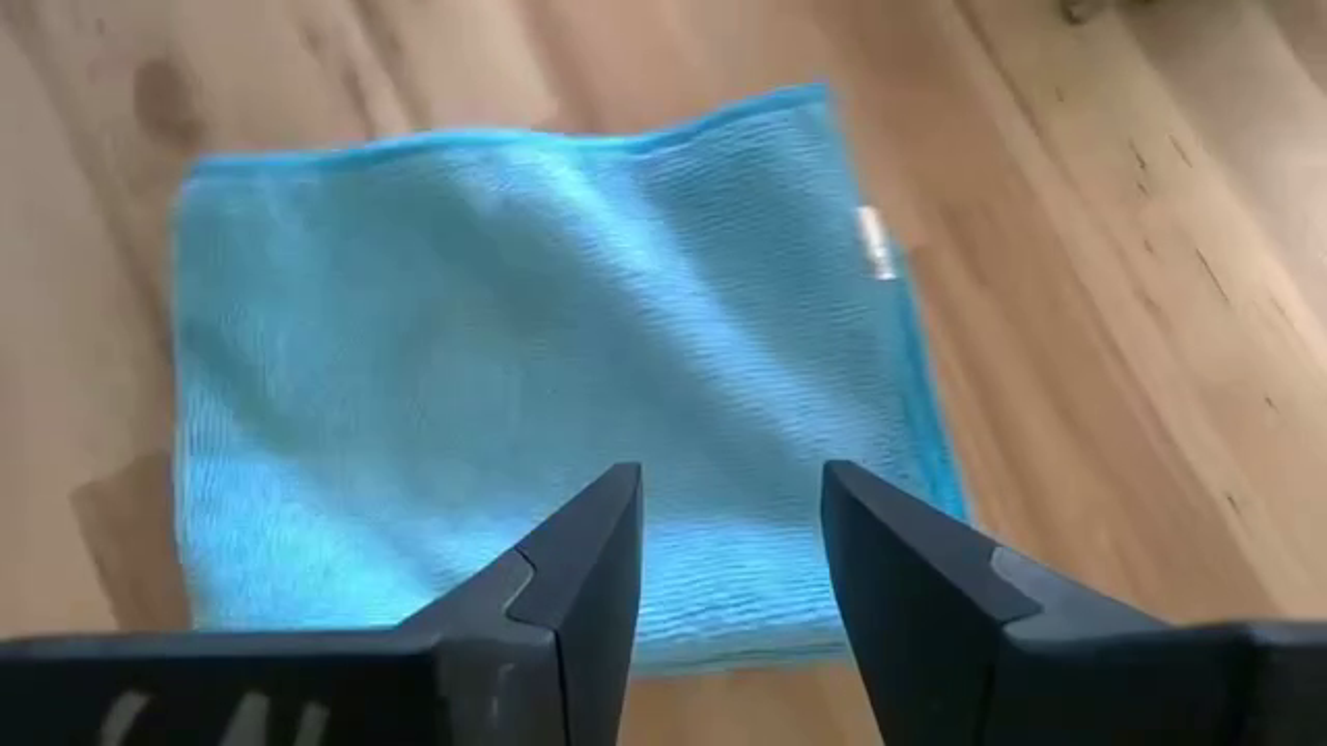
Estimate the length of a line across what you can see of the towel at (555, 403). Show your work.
Real size ≈ 21.9 cm
Edge pixels: (177, 450), (926, 359)
Size in the image = √((926 − 177)² + (450 − 359)²) = 755 px
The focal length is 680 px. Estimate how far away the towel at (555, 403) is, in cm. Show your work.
Distance from the camera = focal length × real size ÷ size in the image = 680 × 21.9 ÷ 755 = 19.7 cm
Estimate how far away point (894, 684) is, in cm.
8.0
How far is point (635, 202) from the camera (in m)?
0.207
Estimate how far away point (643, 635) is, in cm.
18.1
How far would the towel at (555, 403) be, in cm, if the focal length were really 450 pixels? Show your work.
Distance from the camera = focal length × real size ÷ size in the image = 450 × 21.9 ÷ 755 = 13.1 cm
